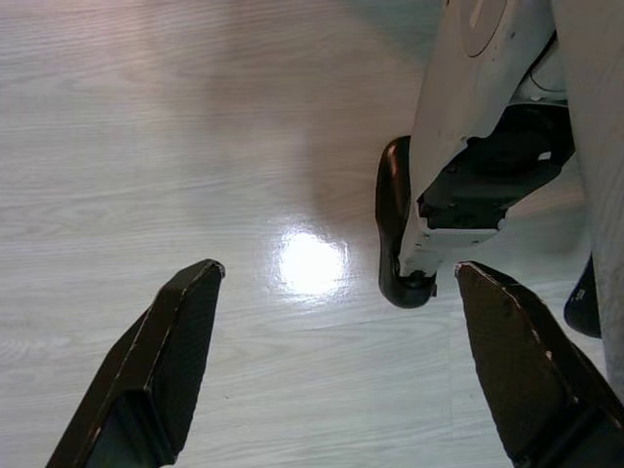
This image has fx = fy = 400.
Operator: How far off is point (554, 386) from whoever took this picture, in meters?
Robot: That's 0.069 m.
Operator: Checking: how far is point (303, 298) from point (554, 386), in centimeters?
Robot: Roughly 45.3 cm in a straight line.
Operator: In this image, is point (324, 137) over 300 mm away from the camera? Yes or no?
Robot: yes
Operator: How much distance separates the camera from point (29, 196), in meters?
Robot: It's about 0.454 m away.
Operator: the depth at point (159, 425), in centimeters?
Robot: Somewhere near 7.1 cm.
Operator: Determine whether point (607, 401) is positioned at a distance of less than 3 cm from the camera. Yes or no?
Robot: no
